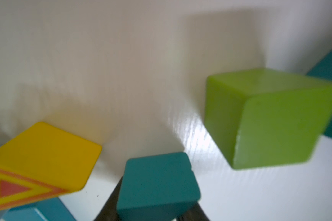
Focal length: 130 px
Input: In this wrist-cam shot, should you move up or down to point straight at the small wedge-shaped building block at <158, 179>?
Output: up
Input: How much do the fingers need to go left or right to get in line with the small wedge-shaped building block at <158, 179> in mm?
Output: right 3 millimeters
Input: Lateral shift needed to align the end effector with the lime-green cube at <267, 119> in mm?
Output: right 38 millimeters
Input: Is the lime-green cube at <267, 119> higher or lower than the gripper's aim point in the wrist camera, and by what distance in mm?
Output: up 66 millimeters
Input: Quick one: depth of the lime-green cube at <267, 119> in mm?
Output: roughly 43 millimeters
